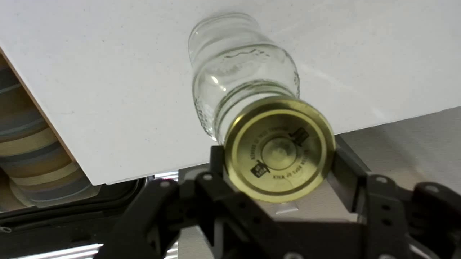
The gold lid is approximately 0.064 m in width.
